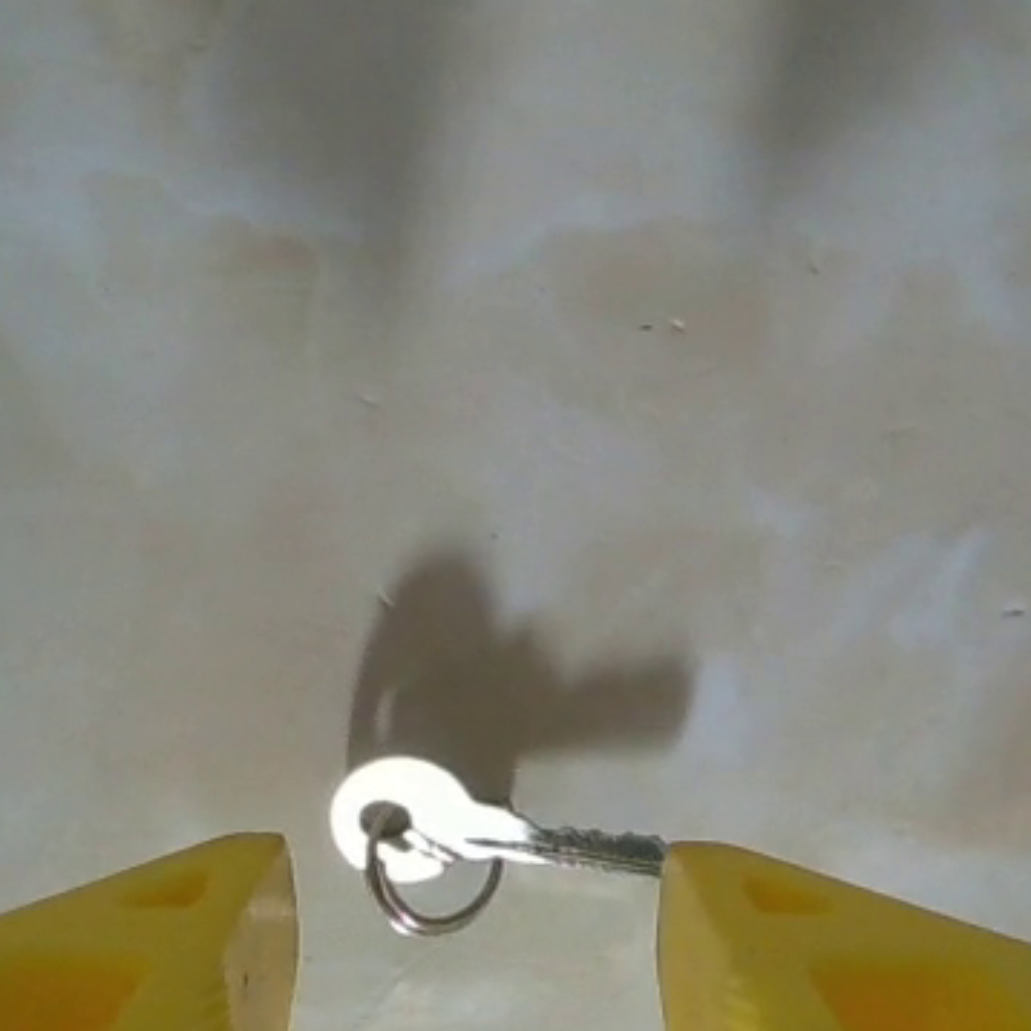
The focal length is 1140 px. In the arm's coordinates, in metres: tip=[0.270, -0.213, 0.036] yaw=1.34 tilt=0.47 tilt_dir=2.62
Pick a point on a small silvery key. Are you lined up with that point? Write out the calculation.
Small silvery key: pixel (502, 842)
Spot straight below the gripper: (443, 812)
Offset right in the picture ≈ 0.006 m
Offset up in the picture ≈ -0.003 m
Picture right, in the arm's axes = (cos(yaw), sin(yaw)) = (cos(1.34), sin(1.34)) = (0.229, 0.973)
Picture up, in the arm's axes = (-sin(yaw), cos(yaw)) = (-0.973, 0.229)
Move = offset right × picture right + offset up × picture up = 0.006 × (0.229, 0.973) + (-0.003) × (-0.973, 0.229) = (0.004, 0.005) m
New position = tip + move = (0.270, -0.213) + (0.004, 0.005) = (0.274, -0.208) m
Distance to move = √(0.004² + 0.005²) = 0.006 m
Lined up (within 0.02 m)? 0.006 < 0.02, so yes
